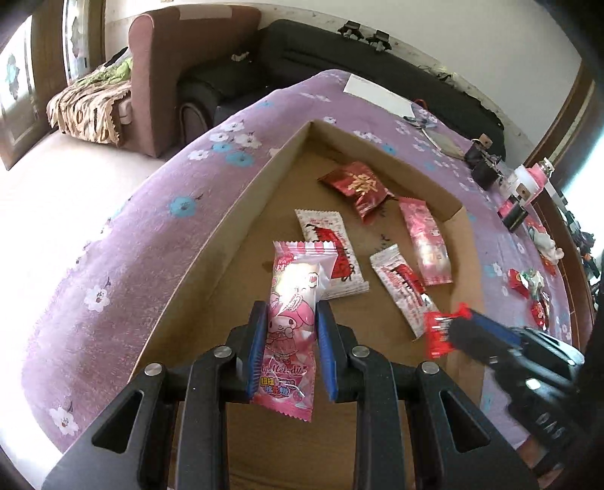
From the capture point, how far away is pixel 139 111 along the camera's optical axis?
879mm

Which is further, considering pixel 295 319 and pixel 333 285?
pixel 333 285

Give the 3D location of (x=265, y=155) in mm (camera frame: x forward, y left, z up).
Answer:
(209, 24, 87)

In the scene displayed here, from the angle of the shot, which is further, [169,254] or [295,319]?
[169,254]

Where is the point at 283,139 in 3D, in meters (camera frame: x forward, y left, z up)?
(0.232, 0.008, 0.116)

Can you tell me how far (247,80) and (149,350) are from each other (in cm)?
135.2

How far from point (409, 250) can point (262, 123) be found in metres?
0.205

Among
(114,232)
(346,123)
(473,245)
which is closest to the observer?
(114,232)

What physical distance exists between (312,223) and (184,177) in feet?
0.362

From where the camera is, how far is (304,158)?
223mm

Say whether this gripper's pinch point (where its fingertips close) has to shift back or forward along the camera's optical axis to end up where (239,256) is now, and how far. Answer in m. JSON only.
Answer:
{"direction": "forward", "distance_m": 0.021}

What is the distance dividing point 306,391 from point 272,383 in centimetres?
1.7

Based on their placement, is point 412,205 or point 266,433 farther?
point 412,205

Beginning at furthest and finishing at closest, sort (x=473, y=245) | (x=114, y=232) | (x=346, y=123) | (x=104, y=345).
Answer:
(x=346, y=123), (x=473, y=245), (x=114, y=232), (x=104, y=345)

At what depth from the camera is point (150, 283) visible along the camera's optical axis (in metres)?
0.122

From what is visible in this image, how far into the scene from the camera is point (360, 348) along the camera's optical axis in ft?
0.255

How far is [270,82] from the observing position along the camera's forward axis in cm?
116.8

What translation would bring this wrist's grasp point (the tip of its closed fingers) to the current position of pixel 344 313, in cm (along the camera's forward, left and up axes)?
(1.3, -3.5, -0.8)

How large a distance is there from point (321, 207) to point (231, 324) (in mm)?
118

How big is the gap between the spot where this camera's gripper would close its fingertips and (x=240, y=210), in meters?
0.065

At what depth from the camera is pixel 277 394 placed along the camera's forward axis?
0.096 meters

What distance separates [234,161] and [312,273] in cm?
13.2

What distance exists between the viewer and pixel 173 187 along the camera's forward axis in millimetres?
164

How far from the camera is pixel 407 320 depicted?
152mm

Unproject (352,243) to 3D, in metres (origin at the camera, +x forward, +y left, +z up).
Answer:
(0.177, -0.048, 0.003)

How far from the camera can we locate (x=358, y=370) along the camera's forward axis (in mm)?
71

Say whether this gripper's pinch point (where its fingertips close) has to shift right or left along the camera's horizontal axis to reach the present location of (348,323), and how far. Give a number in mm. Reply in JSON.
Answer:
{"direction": "right", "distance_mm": 38}
